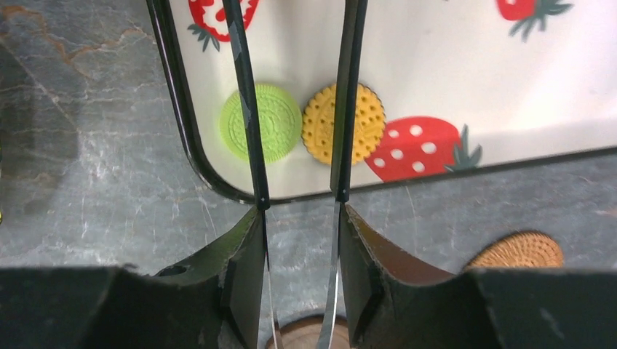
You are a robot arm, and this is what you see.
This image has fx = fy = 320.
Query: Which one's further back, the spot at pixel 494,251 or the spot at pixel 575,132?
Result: The farther one is the spot at pixel 494,251.
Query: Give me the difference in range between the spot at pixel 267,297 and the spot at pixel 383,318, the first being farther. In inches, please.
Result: It's 7.0 inches farther away.
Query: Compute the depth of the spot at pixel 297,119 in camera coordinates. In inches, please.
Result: I'd estimate 6.8 inches.
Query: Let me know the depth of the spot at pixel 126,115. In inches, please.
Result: The camera is 6.5 inches from the spot at pixel 126,115.
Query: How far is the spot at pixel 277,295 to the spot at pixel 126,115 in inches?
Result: approx 6.4 inches
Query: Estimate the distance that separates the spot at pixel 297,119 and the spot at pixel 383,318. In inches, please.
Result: About 5.0 inches apart.
